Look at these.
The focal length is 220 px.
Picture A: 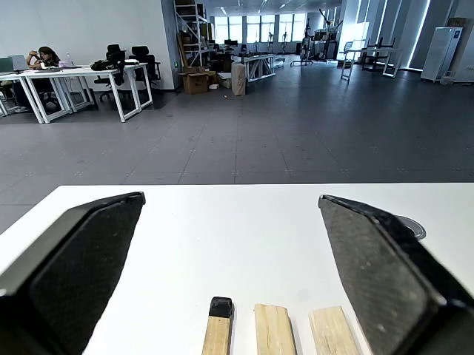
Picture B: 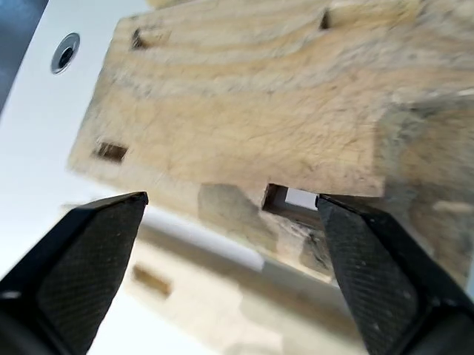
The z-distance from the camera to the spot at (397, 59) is 94 millimeters.
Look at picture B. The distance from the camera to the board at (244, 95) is 122 millimeters.
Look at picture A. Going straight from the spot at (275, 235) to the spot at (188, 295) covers 161 millimeters.
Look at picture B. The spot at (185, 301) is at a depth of 130 millimeters.
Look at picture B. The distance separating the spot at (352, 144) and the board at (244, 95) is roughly 61 millimeters.
